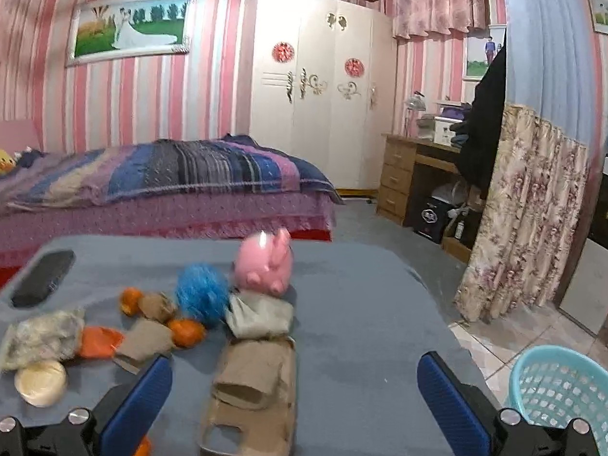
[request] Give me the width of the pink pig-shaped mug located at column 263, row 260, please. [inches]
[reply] roughly 2.9 in
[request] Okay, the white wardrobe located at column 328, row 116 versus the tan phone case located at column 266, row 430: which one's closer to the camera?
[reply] It looks like the tan phone case is nearer.
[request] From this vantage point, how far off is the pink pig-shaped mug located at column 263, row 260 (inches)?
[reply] It's roughly 14.5 in from the lens.
